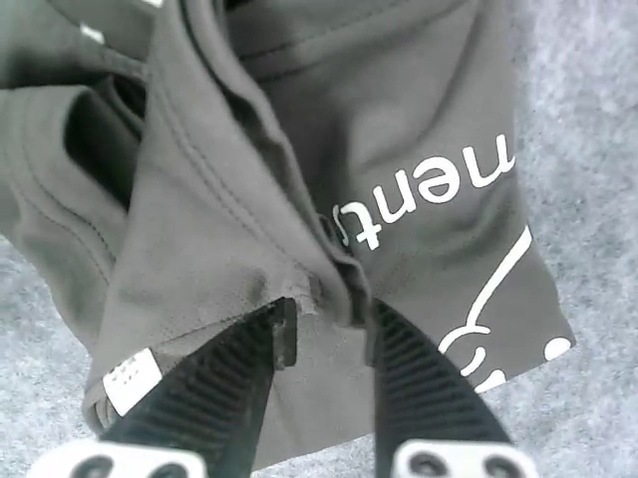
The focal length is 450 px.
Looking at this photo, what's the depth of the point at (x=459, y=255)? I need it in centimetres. About 14.3 centimetres.
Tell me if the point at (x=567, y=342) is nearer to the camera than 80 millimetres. No.
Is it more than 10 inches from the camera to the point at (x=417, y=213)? No.
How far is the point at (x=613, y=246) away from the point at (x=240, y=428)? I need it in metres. About 0.135 metres.
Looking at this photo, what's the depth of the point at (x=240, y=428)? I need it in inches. About 3.5 inches.
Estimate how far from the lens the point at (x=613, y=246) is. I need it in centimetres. About 15.3 centimetres.
